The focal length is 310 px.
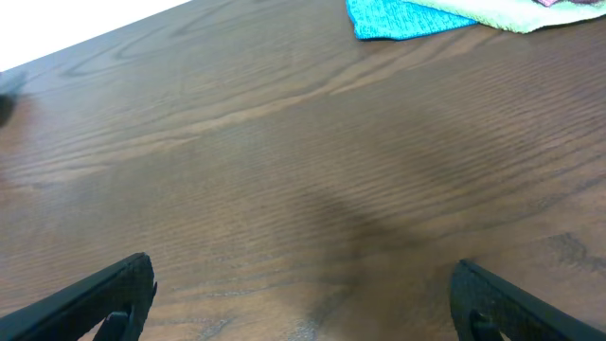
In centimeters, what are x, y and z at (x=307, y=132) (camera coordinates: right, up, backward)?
(0.6, 3.4, -27.9)

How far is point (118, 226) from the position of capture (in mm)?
275

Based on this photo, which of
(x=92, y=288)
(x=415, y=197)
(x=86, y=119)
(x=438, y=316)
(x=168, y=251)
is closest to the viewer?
(x=92, y=288)

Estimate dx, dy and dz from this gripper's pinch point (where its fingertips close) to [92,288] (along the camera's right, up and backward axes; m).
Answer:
(-0.047, 0.008, 0.025)

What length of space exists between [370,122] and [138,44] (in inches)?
16.12

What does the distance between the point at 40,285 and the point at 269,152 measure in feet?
0.744

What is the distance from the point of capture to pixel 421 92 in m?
0.270

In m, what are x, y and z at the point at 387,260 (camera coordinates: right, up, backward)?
(0.056, -0.059, -0.197)

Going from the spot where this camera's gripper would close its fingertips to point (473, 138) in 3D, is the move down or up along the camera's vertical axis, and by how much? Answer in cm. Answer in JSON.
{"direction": "up", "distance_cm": 5.8}

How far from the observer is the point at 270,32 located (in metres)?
0.394

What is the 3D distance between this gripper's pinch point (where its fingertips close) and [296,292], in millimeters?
116

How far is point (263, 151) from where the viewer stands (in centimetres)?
28.0

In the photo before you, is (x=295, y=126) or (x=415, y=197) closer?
(x=415, y=197)

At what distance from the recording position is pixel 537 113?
0.228 m

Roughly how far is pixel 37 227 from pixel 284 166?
259mm

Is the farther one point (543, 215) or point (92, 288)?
point (543, 215)

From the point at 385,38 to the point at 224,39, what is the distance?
0.710 ft

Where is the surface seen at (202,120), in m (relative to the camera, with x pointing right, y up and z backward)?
(-0.105, 0.052, -0.329)

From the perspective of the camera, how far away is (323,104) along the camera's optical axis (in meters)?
0.294

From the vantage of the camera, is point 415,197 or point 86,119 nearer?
point 415,197

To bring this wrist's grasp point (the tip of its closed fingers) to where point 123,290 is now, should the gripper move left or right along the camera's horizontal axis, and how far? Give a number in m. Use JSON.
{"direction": "left", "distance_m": 0.046}

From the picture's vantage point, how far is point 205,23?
1.507 ft

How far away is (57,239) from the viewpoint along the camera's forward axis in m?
0.287

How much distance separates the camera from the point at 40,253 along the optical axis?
0.926 ft

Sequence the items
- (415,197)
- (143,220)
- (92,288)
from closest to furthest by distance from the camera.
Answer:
(92,288), (415,197), (143,220)

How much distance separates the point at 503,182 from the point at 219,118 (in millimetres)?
258

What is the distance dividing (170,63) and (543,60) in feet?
1.370
